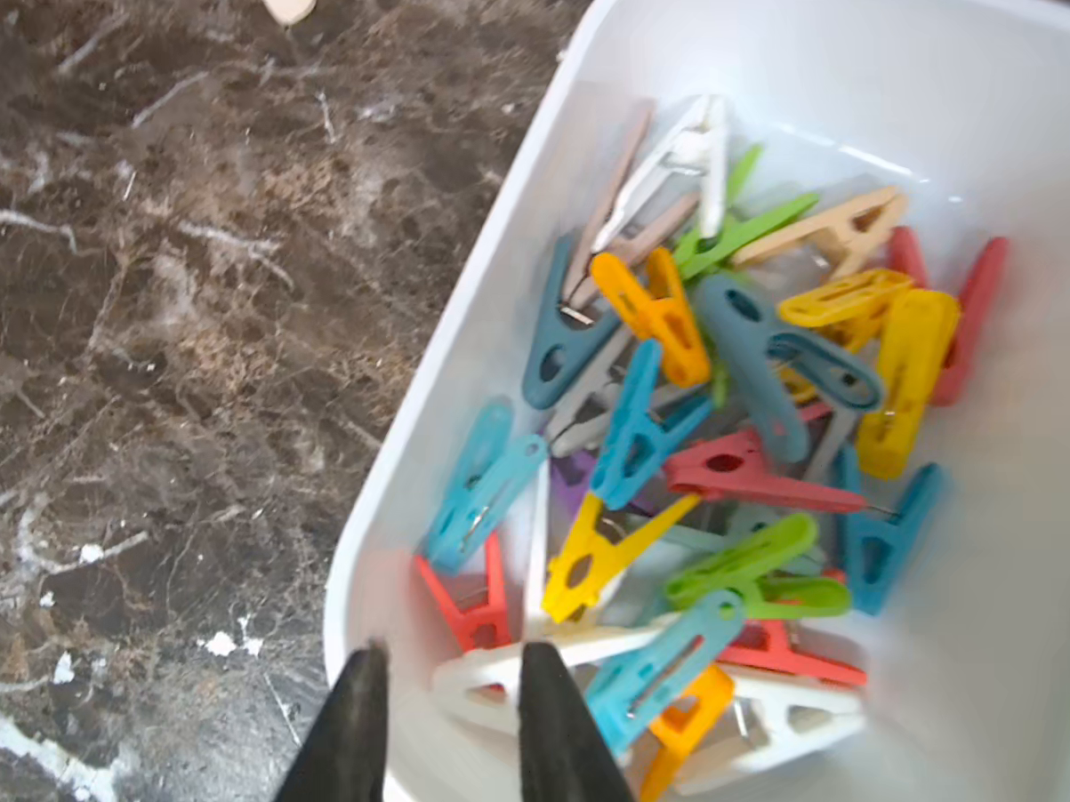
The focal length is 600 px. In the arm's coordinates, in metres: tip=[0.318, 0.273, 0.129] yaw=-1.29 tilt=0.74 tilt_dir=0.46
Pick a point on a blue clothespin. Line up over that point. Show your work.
Blue clothespin: pixel (497, 463)
Going straight down, the gripper lands at: (504, 596)
Gap right in the picture ≈ 0.000 m
Gap up in the picture ≈ 0.039 m
Picture right, in the arm's axes = (cos(yaw), sin(yaw)) = (cos(-1.29), sin(-1.29)) = (0.277, -0.961)
Picture up, in the arm's axes = (-sin(yaw), cos(yaw)) = (0.961, 0.277)
Move = gap right × picture right + gap up × picture up = 0.000 × (0.277, -0.961) + 0.039 × (0.961, 0.277) = (0.037, 0.011) m
Goal = tip + move = (0.318, 0.273) + (0.037, 0.011) = (0.355, 0.284) m
Distance to move = √(0.037² + 0.011²) = 0.039 m
Already lined up (within 0.02 m)? 0.039 ≥ 0.02, so no
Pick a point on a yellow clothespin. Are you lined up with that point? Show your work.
Yellow clothespin: pixel (925, 311)
Going straight down, the gripper lands at: (504, 596)
Gap right in the picture ≈ 0.127 m
Gap up in the picture ≈ 0.078 m
Picture right, in the arm's axes = (cos(yaw), sin(yaw)) = (cos(-1.29), sin(-1.29)) = (0.277, -0.961)
Picture up, in the arm's axes = (-sin(yaw), cos(yaw)) = (0.961, 0.277)
Move = gap right × picture right + gap up × picture up = 0.127 × (0.277, -0.961) + 0.078 × (0.961, 0.277) = (0.110, -0.100) m
Goal = tip + move = (0.318, 0.273) + (0.110, -0.100) = (0.428, 0.173) m
Distance to move = √(0.110² + (-0.100)²) = 0.149 m
Lined up (within 0.02 m)? 0.149 ≥ 0.02, so no
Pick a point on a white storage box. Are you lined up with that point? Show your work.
White storage box: pixel (895, 70)
Going straight down, the gripper lands at: (504, 596)
Gap right in the picture ≈ 0.126 m
Gap up in the picture ≈ 0.150 m
Picture right, in the arm's axes = (cos(yaw), sin(yaw)) = (cos(-1.29), sin(-1.29)) = (0.277, -0.961)
Picture up, in the arm's axes = (-sin(yaw), cos(yaw)) = (0.961, 0.277)
Move = gap right × picture right + gap up × picture up = 0.126 × (0.277, -0.961) + 0.150 × (0.961, 0.277) = (0.179, -0.080) m
Goal = tip + move = (0.318, 0.273) + (0.179, -0.080) = (0.497, 0.193) m
Distance to move = √(0.179² + (-0.080)²) = 0.196 m
Lined up (within 0.02 m)? 0.196 ≥ 0.02, so no
